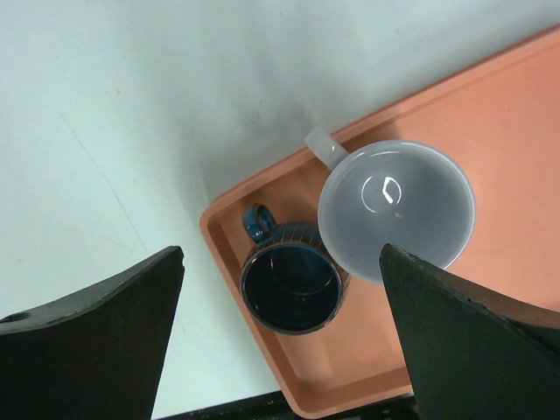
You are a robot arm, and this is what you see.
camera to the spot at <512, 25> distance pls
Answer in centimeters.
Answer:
25.8 cm
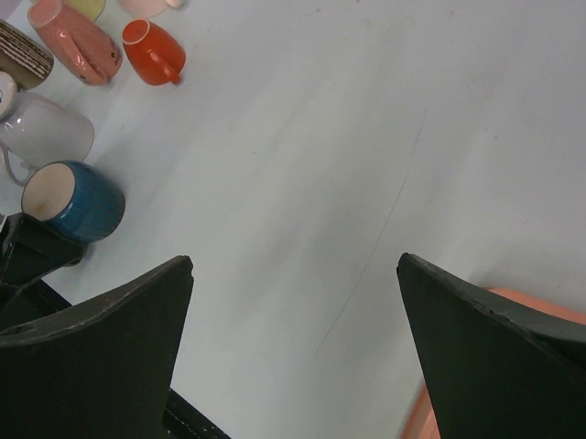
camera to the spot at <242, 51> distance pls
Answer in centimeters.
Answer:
42.6 cm
